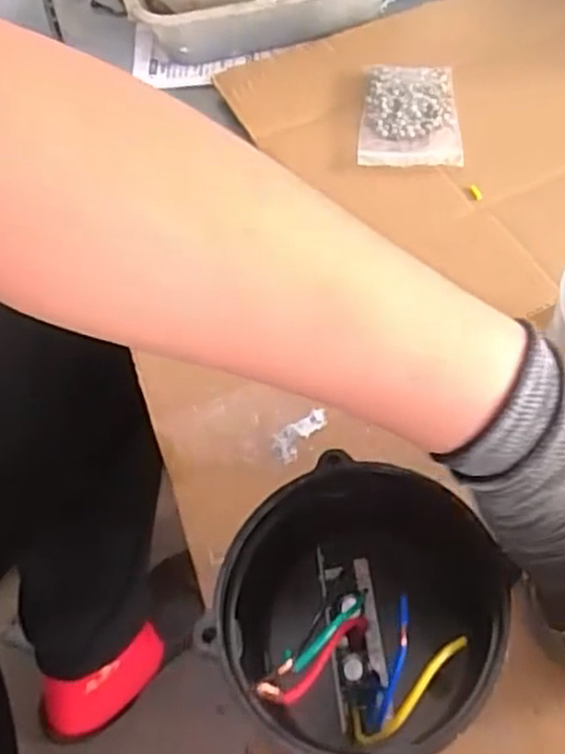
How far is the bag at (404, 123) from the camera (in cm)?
58.7
